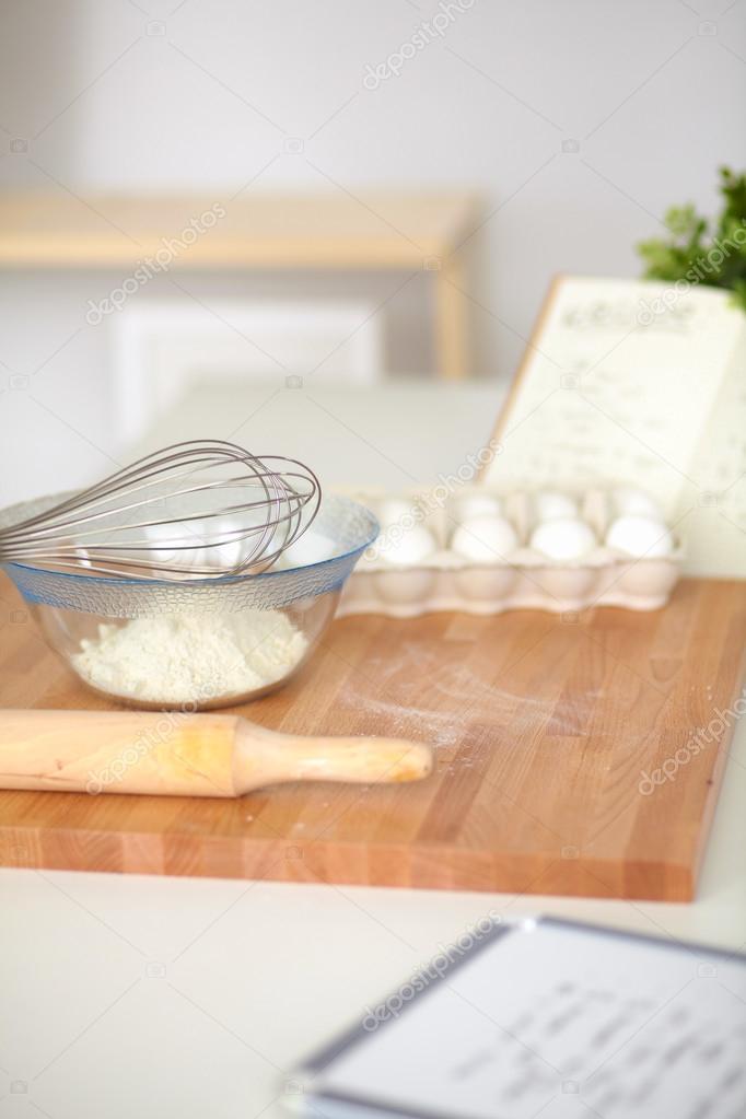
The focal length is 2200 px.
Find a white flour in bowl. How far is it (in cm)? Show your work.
Position in the image: (190, 654)
Edge pixels: (73, 666), (306, 645)
Size in pixels = sqrt((306 - 73)**2 + (666 - 645)**2) = 234 px
True size ~ 14.0 cm
Distance from the camera = focal length * true size / size in pixels = 2200 * 14.0 / 234 = 131.6 cm
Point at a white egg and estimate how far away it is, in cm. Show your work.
Position in the image: (563, 538)
Edge pixels: (532, 537), (595, 539)
Size in pixels = sqrt((595 - 532)**2 + (539 - 537)**2) = 63 px
True size ~ 4.3 cm
Distance from the camera = focal length * true size / size in pixels = 2200 * 4.3 / 63 = 150.2 cm
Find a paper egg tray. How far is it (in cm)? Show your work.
Position in the image: (509, 572)
Edge pixels: (358, 566), (677, 569)
Size in pixels = sqrt((677 - 358)**2 + (569 - 566)**2) = 319 px
True size ~ 21.7 cm
Distance from the camera = focal length * true size / size in pixels = 2200 * 21.7 / 319 = 149.7 cm
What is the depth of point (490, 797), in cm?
123.8
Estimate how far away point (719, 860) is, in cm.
121.0
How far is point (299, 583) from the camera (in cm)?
132.1
